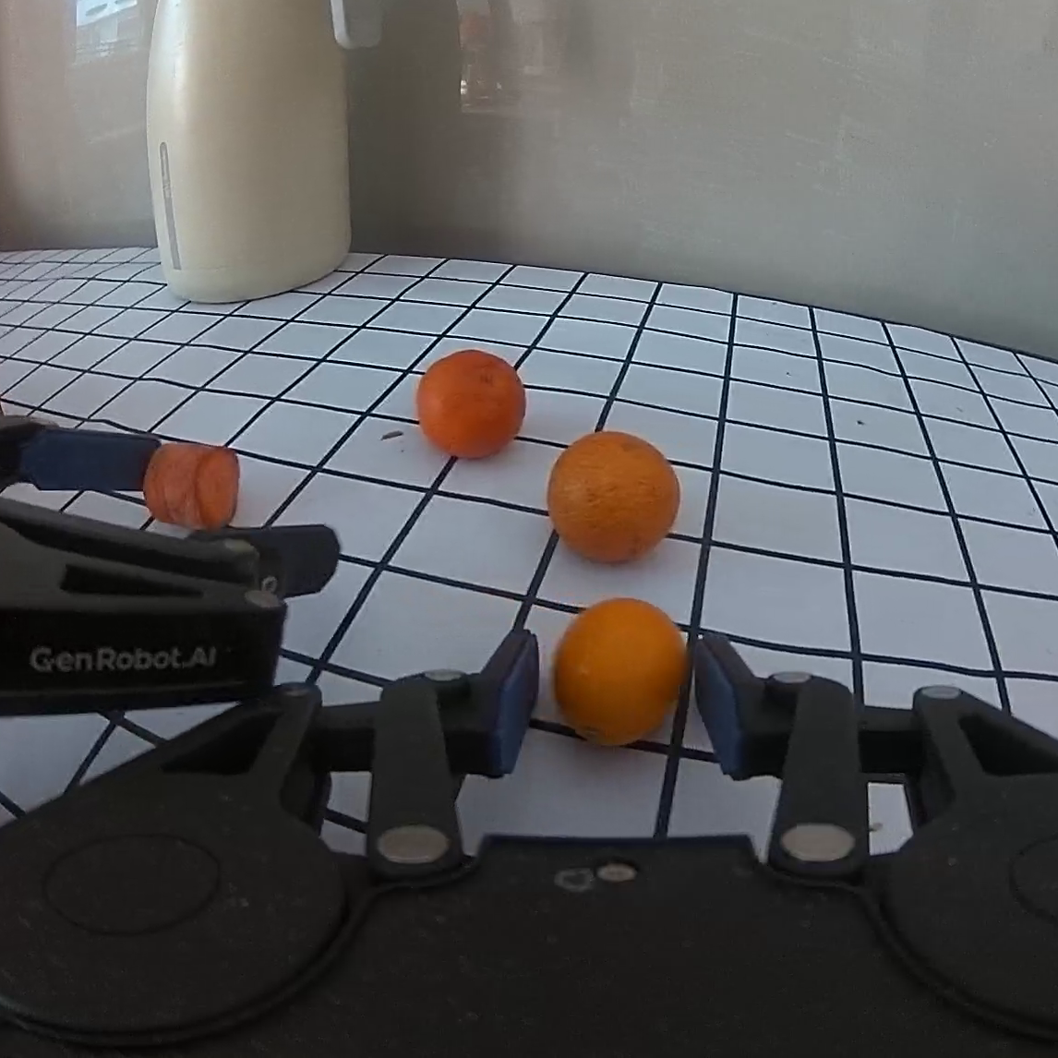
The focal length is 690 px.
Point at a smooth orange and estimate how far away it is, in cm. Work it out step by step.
Pixel: (473, 397)
Opposite edges: (415, 403), (525, 403)
Span in pixels = 525 - 415 = 110 px
Physical span: about 4.0 cm
Distance from the camera = focal length * physical span / span in pixels = 690 * 4.0 / 110 = 25.1 cm
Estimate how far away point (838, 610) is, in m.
0.20
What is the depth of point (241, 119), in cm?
30.6
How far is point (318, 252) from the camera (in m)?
0.38
